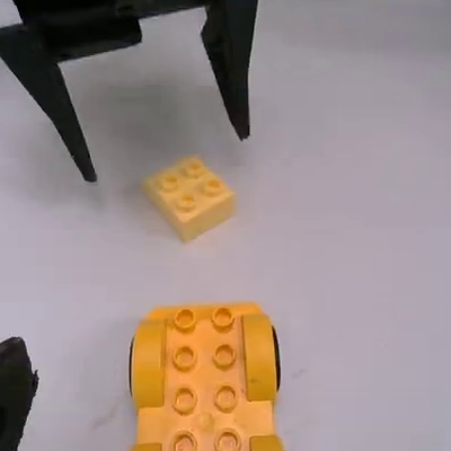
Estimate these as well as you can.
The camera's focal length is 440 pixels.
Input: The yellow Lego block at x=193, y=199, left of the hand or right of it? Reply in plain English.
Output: Measured against the claw, the yellow Lego block at x=193, y=199 lies left.
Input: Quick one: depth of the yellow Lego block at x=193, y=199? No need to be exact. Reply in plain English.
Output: The yellow Lego block at x=193, y=199 appears at a camera distance of 23 centimetres.
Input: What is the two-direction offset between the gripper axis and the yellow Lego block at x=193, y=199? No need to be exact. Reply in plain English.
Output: Aligning the claw with the yellow Lego block at x=193, y=199 in the gripper's frame takes 3 centimetres left and 3 centimetres down.
